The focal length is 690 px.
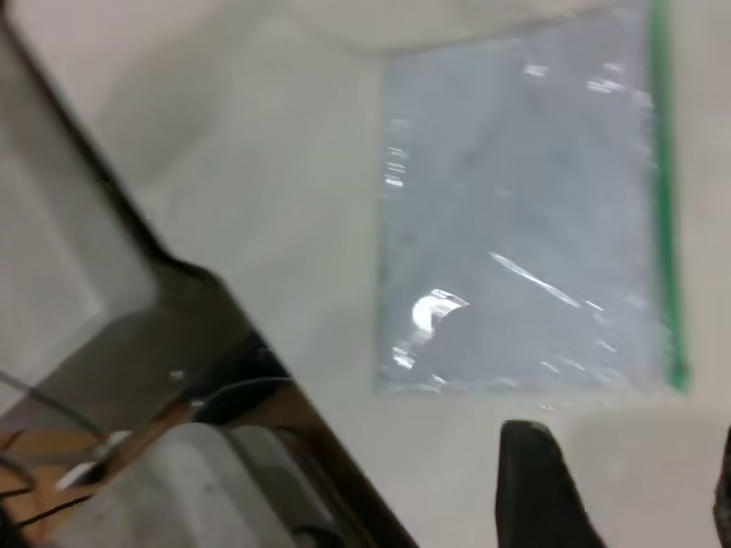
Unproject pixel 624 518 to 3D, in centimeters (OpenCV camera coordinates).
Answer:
(19.2, 17.4, 50.9)

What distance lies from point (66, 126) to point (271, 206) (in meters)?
0.512

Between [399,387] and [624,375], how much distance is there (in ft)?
0.573

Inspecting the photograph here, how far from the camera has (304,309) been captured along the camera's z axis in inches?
24.33

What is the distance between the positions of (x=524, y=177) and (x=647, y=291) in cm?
13.3

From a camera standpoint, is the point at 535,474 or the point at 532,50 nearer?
the point at 535,474

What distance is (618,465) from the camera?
20.34 inches

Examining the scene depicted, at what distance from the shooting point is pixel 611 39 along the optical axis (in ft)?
1.899

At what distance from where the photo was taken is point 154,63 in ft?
2.393

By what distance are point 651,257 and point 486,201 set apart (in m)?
0.136

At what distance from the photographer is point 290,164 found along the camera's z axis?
2.141 ft

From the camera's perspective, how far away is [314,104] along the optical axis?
0.658m

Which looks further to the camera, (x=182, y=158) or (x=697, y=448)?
(x=182, y=158)

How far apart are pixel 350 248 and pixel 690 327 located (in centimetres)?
27.9

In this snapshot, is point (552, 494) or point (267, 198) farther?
point (267, 198)

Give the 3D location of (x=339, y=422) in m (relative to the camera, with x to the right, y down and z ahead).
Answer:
(-0.016, 0.121, 0.587)

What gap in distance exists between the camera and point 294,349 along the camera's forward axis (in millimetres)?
613

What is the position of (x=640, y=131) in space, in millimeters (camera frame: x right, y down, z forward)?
(223, -118, 557)

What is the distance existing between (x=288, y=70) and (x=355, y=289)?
232 mm

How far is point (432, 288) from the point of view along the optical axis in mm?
586

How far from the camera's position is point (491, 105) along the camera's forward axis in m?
0.602

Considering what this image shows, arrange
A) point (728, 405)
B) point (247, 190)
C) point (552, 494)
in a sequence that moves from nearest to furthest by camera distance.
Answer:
point (552, 494) → point (728, 405) → point (247, 190)

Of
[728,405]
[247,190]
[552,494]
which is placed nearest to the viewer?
[552,494]
